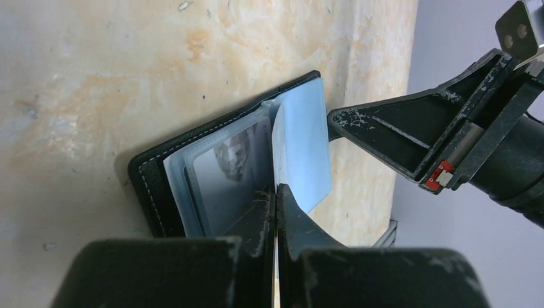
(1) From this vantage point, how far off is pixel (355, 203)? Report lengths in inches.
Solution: 13.5 inches.
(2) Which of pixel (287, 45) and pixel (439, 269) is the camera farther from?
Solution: Pixel (287, 45).
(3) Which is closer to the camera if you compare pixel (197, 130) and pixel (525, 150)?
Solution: Pixel (197, 130).
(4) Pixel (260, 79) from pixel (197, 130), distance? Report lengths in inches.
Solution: 2.1 inches.
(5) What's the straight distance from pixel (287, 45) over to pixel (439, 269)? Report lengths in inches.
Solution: 6.5 inches.
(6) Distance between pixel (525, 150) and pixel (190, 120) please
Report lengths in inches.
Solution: 7.9 inches.
